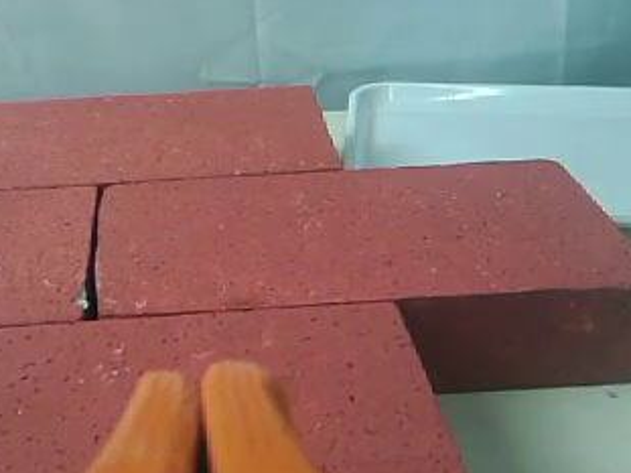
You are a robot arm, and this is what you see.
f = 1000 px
<question>Find the depth of the spot at pixel x=502, y=400. I need it in mm. Number only.</question>
<answer>445</answer>
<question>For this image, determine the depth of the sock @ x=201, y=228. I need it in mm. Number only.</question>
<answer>no sock in this image</answer>
<question>Locate a white tray and estimate the distance from the camera (mm).</question>
<answer>x=579, y=149, 656 mm</answer>
